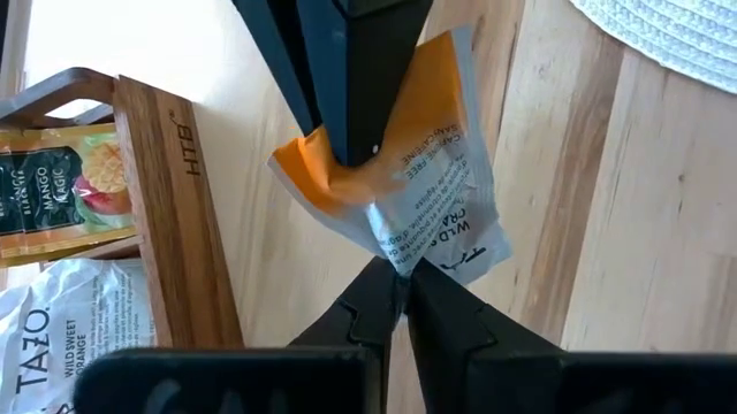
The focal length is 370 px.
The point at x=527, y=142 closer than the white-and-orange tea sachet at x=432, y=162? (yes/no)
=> no
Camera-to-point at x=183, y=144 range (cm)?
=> around 21 centimeters
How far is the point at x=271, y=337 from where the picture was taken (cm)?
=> around 21 centimeters
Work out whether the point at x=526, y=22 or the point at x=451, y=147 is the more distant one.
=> the point at x=526, y=22
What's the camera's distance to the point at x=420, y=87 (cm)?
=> around 9 centimeters
